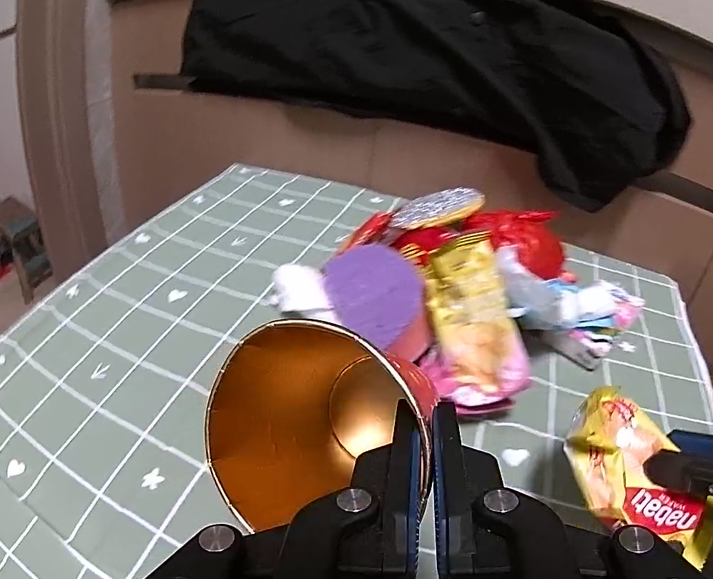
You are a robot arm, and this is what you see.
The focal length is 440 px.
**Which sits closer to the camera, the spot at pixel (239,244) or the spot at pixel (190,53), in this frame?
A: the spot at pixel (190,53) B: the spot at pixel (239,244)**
B

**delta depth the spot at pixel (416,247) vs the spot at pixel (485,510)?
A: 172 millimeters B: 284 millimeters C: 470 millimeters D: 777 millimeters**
B

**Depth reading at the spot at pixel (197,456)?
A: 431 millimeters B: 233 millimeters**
B

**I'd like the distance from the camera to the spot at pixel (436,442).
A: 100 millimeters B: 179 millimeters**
A

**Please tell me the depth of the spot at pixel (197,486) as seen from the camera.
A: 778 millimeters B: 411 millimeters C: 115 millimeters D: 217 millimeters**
D

